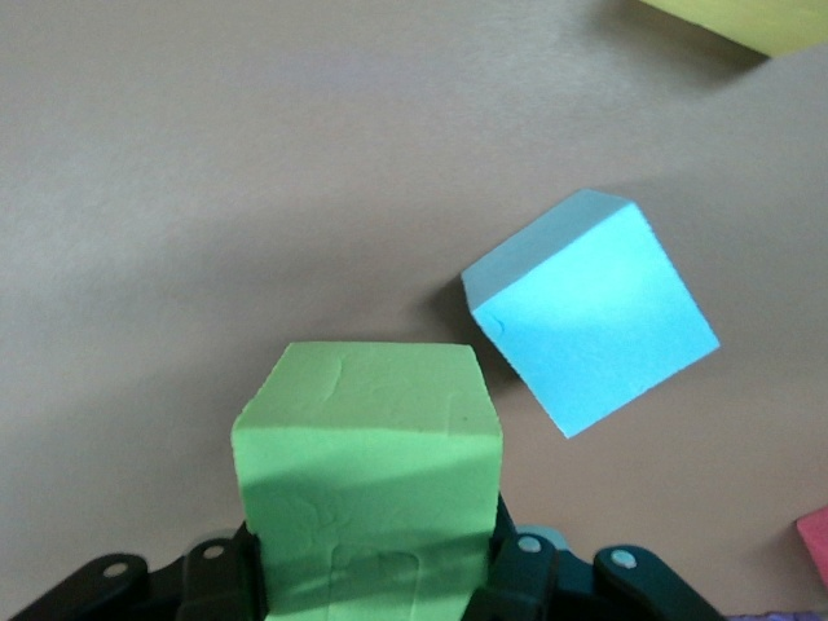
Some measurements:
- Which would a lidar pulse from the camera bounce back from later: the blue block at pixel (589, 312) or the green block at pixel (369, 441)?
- the blue block
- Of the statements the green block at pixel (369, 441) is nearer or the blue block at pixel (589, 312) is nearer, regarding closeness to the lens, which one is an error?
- the blue block is nearer
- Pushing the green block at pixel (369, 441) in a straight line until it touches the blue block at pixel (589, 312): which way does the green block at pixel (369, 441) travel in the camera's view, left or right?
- right
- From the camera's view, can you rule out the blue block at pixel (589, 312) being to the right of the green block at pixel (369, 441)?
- no
